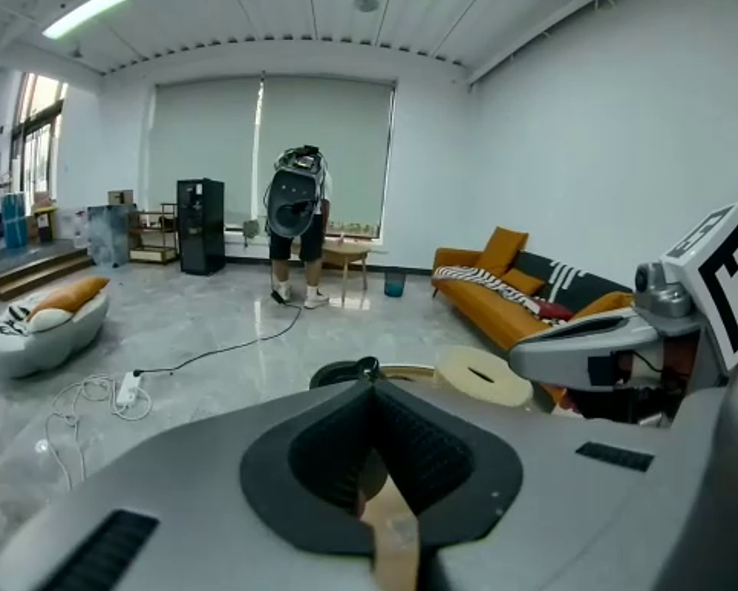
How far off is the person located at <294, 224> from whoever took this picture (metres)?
around 1.53 metres
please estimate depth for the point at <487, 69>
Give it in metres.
around 1.79 metres
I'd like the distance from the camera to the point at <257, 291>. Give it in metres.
around 2.09 metres
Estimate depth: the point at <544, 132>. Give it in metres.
around 1.42 metres
